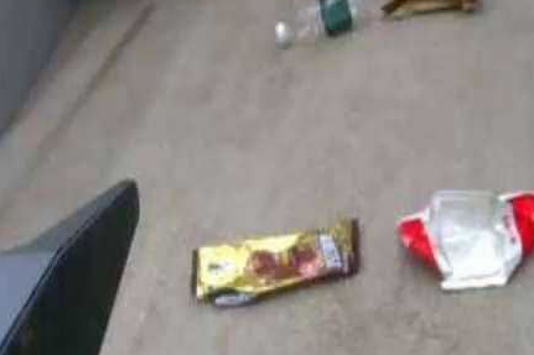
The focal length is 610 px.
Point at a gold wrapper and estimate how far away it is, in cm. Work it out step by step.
Location: (245, 271)
Endpoints: (194, 281), (357, 250)
Apparent span = sqrt((357 - 194)^2 + (281 - 250)^2) = 166 px
True span ≈ 20.1 cm
Depth = focal length * true span / apparent span = 610 * 20.1 / 166 = 73.9 cm
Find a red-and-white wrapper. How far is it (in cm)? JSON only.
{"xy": [472, 238], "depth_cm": 66.7}
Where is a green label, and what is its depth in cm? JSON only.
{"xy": [332, 3], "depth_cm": 116.2}
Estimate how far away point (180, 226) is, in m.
0.862
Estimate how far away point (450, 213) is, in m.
0.666
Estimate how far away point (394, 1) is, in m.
1.172
